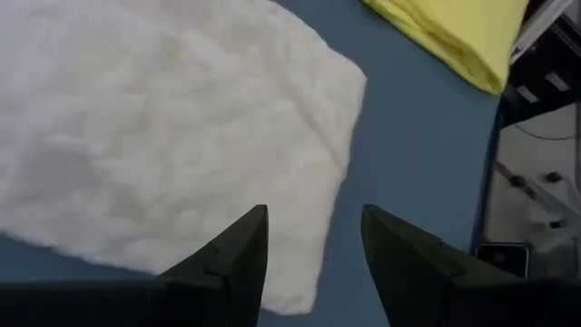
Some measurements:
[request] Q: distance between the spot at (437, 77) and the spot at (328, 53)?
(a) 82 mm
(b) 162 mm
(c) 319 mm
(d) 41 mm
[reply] b
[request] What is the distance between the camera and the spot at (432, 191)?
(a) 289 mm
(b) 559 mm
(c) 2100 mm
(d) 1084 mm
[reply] a
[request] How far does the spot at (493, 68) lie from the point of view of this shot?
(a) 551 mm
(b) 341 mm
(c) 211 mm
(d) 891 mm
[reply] b
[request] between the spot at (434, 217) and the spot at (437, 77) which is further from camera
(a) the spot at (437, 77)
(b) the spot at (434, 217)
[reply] a
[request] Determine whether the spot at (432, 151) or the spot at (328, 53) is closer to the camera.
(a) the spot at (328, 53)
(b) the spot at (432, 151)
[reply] a
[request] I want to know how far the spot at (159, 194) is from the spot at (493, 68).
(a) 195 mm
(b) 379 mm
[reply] b
